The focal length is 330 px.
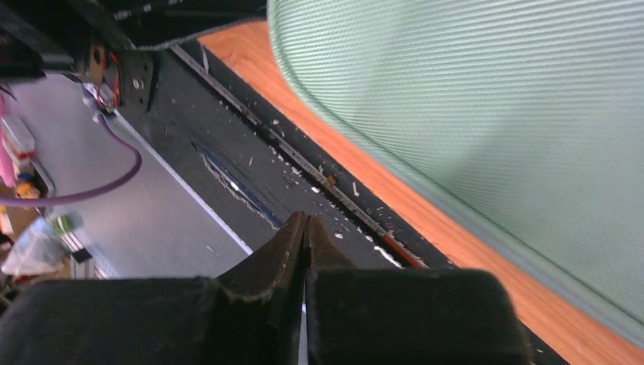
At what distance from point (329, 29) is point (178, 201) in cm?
33.3

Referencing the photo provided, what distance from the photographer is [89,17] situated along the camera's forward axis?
11.5 cm

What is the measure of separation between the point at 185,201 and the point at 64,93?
0.264m

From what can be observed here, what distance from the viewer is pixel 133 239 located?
19.65 inches

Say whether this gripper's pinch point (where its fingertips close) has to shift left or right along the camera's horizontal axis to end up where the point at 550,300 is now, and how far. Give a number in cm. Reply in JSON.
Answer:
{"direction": "right", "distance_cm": 14.9}

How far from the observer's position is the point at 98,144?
452mm

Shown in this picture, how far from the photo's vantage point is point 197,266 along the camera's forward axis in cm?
42.0

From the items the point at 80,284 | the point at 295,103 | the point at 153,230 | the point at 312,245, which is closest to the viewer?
the point at 80,284

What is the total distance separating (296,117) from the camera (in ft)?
0.834

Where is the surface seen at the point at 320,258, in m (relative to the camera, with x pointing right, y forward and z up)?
(0.000, 0.091, -0.021)

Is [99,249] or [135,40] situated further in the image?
[99,249]

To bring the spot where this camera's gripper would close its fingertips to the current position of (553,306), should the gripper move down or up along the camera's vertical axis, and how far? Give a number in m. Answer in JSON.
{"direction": "down", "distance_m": 0.059}

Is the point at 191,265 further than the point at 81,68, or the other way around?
the point at 191,265

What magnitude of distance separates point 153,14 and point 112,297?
5.24 inches

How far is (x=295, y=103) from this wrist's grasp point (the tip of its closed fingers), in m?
0.129

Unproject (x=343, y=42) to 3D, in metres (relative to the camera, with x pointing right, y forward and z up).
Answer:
(0.009, 0.115, 0.049)

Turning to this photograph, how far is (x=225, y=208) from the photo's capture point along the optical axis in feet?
1.125

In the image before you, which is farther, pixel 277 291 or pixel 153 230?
pixel 153 230

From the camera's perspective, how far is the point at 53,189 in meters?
0.619

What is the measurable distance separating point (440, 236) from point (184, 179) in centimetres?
27.7

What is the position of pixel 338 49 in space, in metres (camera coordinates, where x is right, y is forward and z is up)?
(0.007, 0.117, 0.047)

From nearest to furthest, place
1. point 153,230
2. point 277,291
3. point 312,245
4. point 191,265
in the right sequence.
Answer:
point 277,291
point 312,245
point 191,265
point 153,230

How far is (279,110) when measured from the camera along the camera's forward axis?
0.899 ft

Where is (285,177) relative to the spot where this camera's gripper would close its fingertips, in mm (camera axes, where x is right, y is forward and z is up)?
(-23, 135, 21)

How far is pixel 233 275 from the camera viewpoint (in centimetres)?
7.8

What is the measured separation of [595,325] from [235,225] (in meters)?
0.297

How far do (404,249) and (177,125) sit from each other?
25.8cm
